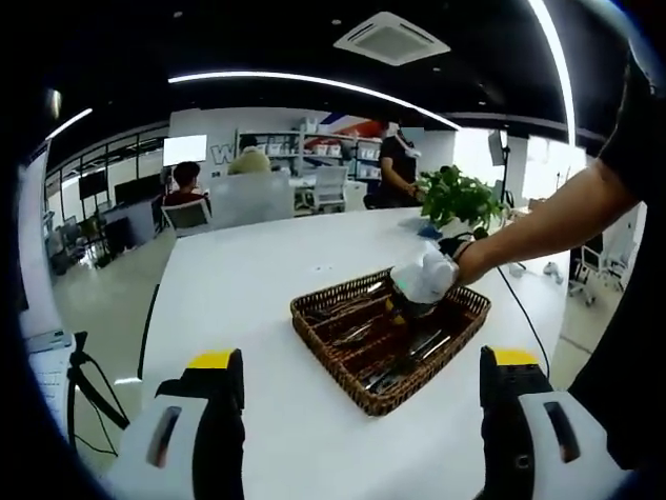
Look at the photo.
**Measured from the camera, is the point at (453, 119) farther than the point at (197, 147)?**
yes

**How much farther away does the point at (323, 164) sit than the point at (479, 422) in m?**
about 4.80 meters

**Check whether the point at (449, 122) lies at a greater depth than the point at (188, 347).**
yes

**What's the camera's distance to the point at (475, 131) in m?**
about 3.99 meters

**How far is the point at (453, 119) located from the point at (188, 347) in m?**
about 6.36 meters

